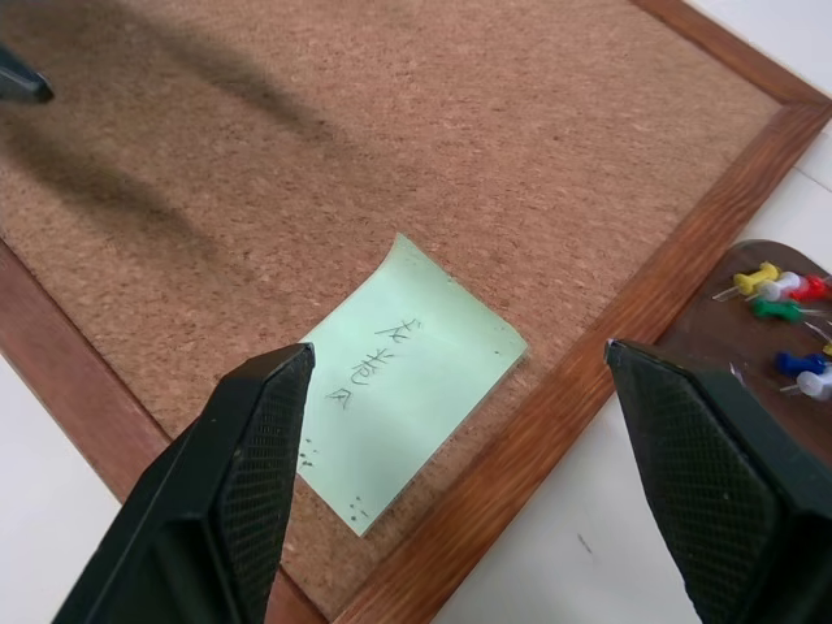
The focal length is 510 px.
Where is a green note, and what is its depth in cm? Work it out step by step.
Location: (411, 351)
Endpoints: (317, 326), (445, 440)
Size in pixels = sqrt((445 - 317)^2 + (440 - 326)^2) = 171 px
True size ≈ 5.0 cm
Distance = focal length * true size / size in pixels = 510 * 5.0 / 171 = 14.9 cm
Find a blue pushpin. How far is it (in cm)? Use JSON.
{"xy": [789, 364], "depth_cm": 16.6}
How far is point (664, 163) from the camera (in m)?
0.19
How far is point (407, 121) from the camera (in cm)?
18.7
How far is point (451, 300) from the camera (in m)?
0.16
